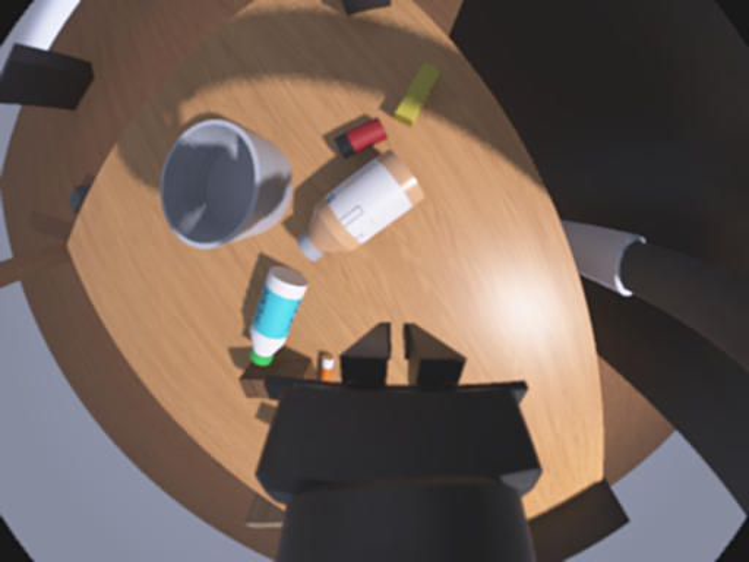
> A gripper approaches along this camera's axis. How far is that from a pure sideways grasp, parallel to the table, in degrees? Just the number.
74
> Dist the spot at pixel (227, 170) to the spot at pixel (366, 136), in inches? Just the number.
6.6
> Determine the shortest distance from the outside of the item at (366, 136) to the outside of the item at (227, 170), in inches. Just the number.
2.2
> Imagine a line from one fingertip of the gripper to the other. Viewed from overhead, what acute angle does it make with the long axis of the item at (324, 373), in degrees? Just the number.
81
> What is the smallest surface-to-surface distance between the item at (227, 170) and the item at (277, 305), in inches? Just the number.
1.6
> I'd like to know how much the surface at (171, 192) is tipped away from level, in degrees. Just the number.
90
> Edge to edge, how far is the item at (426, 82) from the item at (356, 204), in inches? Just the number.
1.6
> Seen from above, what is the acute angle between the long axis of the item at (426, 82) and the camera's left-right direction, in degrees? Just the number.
63
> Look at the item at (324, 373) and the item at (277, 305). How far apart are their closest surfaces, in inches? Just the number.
2.0
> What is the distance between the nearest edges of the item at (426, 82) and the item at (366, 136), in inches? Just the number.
0.7
